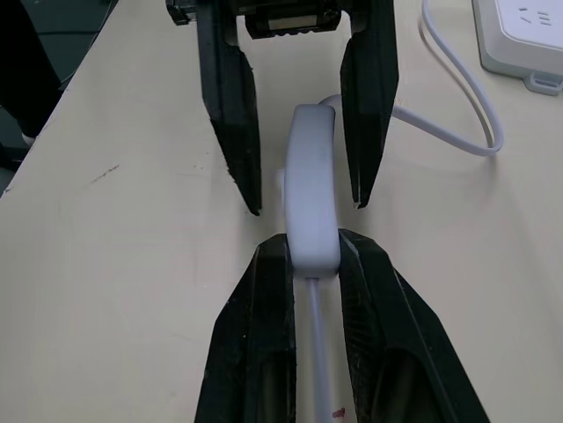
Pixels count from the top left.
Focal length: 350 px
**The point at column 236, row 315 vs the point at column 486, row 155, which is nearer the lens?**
For the point at column 236, row 315 versus the point at column 486, row 155, closer to the camera is the point at column 236, row 315.

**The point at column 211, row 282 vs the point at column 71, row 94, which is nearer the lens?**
For the point at column 211, row 282 versus the point at column 71, row 94, closer to the camera is the point at column 211, row 282.

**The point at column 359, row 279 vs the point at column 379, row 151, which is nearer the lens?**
For the point at column 359, row 279 versus the point at column 379, row 151, closer to the camera is the point at column 359, row 279.

